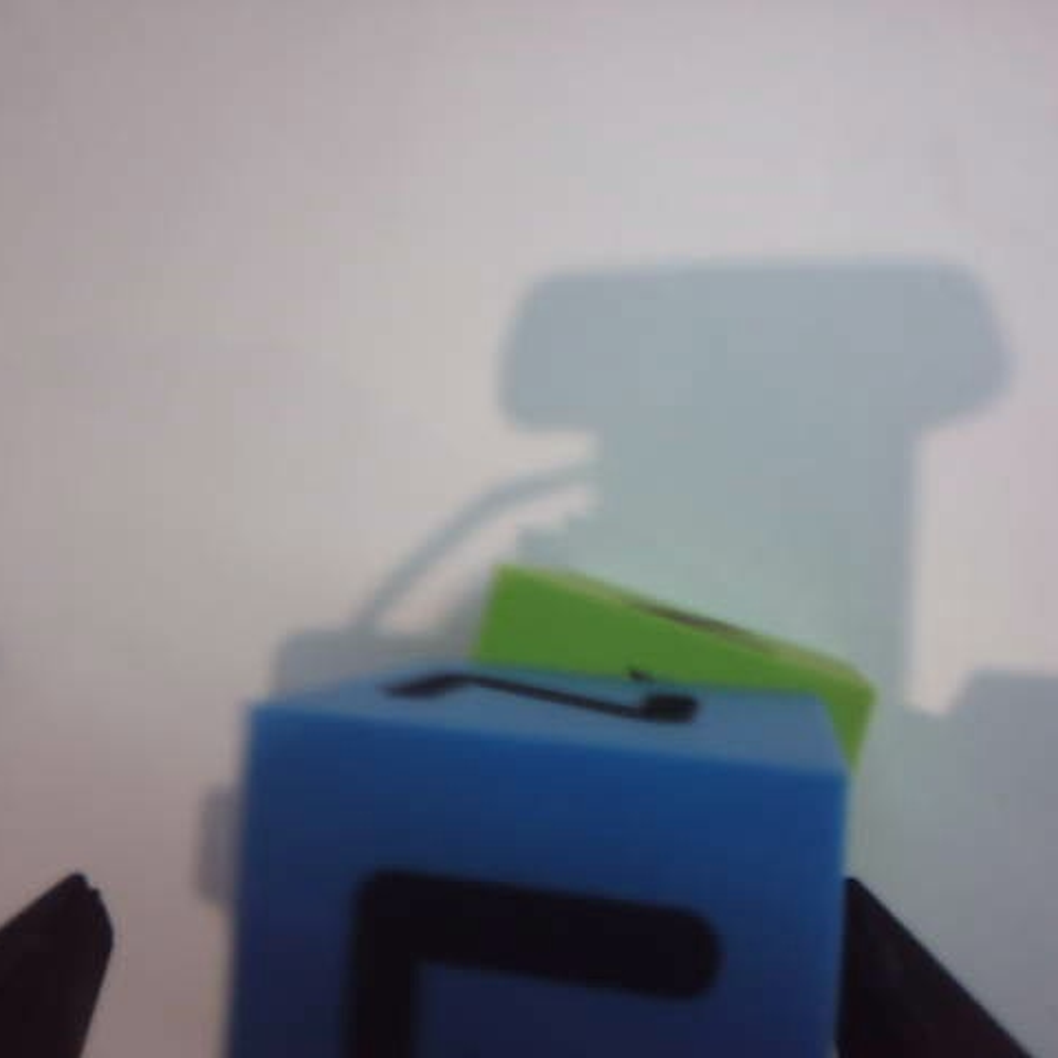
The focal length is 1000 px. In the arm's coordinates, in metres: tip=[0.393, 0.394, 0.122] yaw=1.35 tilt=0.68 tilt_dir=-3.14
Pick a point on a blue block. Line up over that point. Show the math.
Blue block: at (532, 884)
Spot straight below the gripper: (470, 916)
Error right in the image ≈ 0.009 m
Error up in the image ≈ 0.006 m
Image right, in the arm's axes = (cos(yaw), sin(yaw)) = (cos(1.35), sin(1.35)) = (0.219, 0.976)
Image up, in the arm's axes = (-sin(yaw), cos(yaw)) = (-0.976, 0.219)
Move = error right * image right + error up * image up = 0.009 * (0.219, 0.976) + 0.006 * (-0.976, 0.219) = (-0.004, 0.010) m
New position = tip + move = (0.393, 0.394) + (-0.004, 0.010) = (0.389, 0.404) m
Distance to move = sqrt((-0.004)^2 + 0.010^2) = 0.011 m
Already lined up (within 0.02 m)? 0.011 < 0.02, so yes
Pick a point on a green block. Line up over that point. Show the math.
Green block: at (684, 649)
Spot straight below the gripper: (470, 916)
Error right in the image ≈ 0.018 m
Error up in the image ≈ 0.026 m
Image right, in the arm's axes = (cos(yaw), sin(yaw)) = (cos(1.35), sin(1.35)) = (0.219, 0.976)
Image up, in the arm's axes = (-sin(yaw), cos(yaw)) = (-0.976, 0.219)
Move = error right * image right + error up * image up = 0.018 * (0.219, 0.976) + 0.026 * (-0.976, 0.219) = (-0.021, 0.023) m
New position = tip + move = (0.393, 0.394) + (-0.021, 0.023) = (0.372, 0.417) m
Distance to move = sqrt((-0.021)^2 + 0.023^2) = 0.031 m
Already lined up (within 0.02 m)? 0.031 >= 0.02, so no
